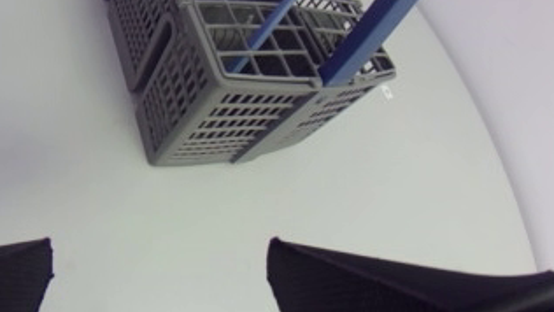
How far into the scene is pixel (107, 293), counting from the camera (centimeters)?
22.0 centimeters or so.
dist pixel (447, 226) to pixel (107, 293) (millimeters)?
approx 382 millimeters
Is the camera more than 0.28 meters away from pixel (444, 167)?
Yep.
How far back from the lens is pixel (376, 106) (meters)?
It's 0.449 meters away.
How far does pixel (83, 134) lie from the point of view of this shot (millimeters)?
Looks like 250 millimeters.
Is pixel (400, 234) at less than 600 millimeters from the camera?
Yep.
